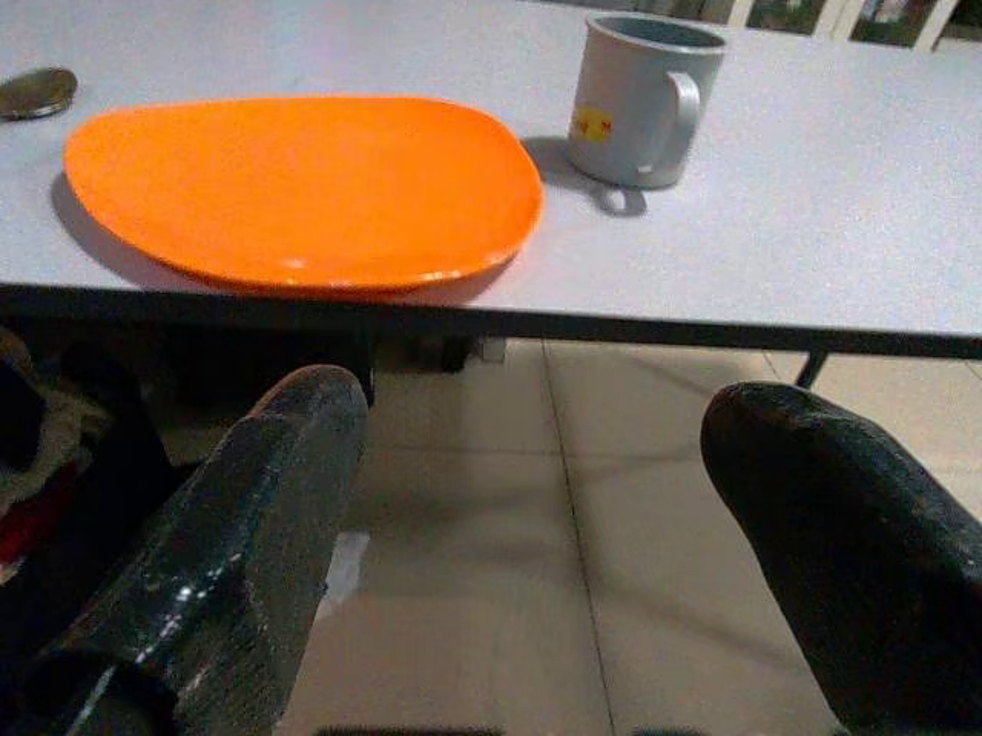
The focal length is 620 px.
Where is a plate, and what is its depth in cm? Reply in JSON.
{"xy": [299, 186], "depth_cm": 31.9}
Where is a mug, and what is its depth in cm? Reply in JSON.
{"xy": [646, 97], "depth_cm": 33.5}
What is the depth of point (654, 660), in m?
0.837
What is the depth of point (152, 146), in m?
0.317
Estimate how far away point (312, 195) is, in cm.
31.3
